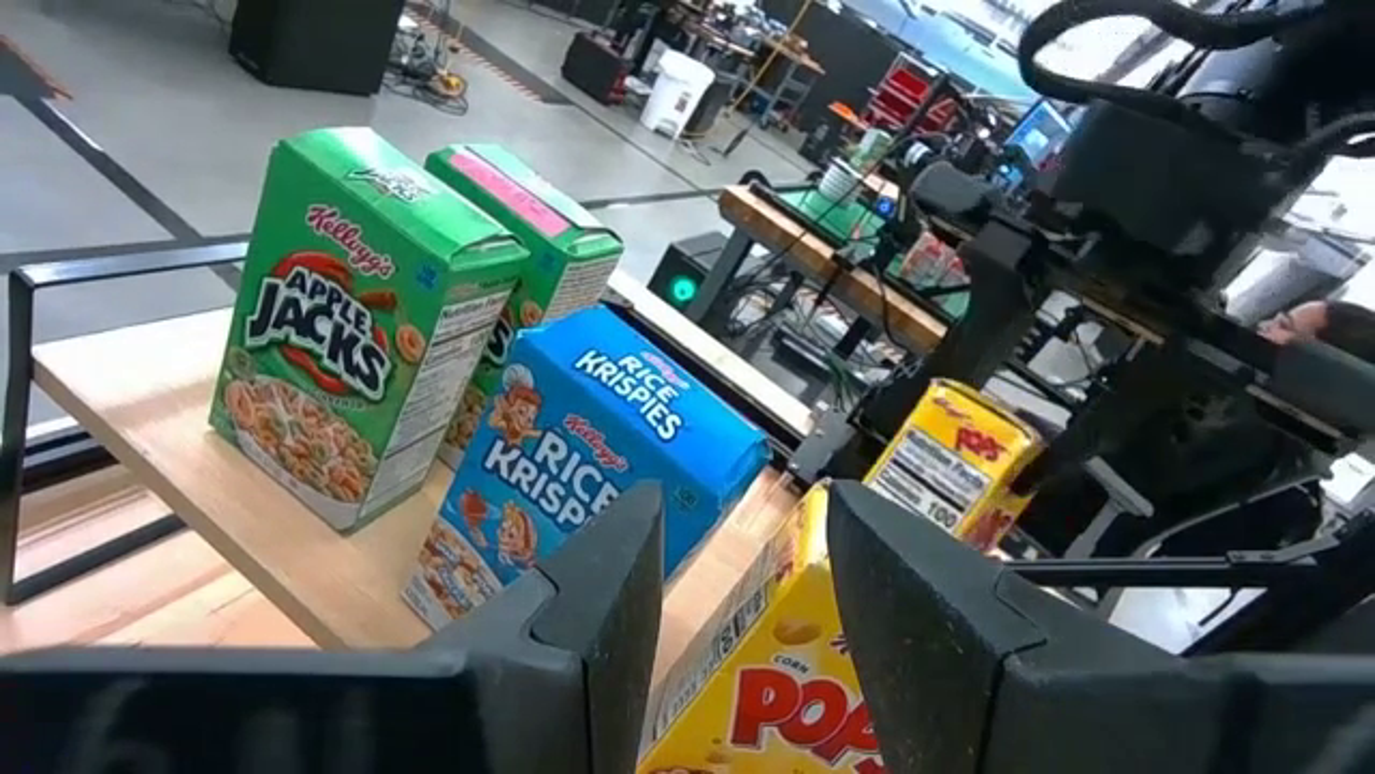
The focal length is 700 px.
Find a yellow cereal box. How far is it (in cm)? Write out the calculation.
Location: (957, 454)
Edge pixels: (903, 425), (1027, 502)
Apparent span = √((1027 − 903)² + (502 − 425)²) = 146 px
Real span ≈ 6.1 cm
Depth = focal length × real span / apparent span = 700 × 6.1 / 146 = 29.2 cm
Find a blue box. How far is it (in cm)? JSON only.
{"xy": [604, 420], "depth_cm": 19.0}
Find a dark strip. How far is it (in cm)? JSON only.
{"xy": [35, 106], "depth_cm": 209.2}
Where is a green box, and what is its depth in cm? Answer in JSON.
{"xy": [383, 267], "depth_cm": 21.5}
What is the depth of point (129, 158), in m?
2.120
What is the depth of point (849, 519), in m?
0.095
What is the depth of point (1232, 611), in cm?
64.9
